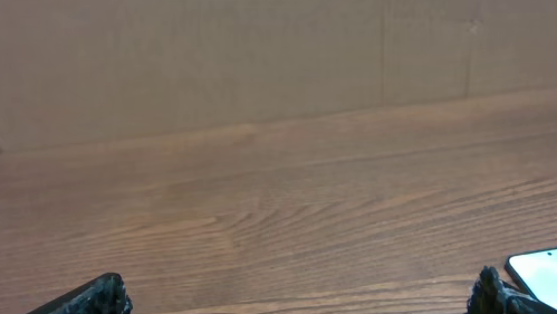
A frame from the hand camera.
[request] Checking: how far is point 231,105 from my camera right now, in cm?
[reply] 60.1 centimetres
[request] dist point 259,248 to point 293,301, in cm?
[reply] 7.3 centimetres
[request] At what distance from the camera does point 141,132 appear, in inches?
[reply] 24.6 inches
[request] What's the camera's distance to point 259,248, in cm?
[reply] 35.4 centimetres
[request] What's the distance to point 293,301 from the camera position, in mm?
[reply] 293 millimetres
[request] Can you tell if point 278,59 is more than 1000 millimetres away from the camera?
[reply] No
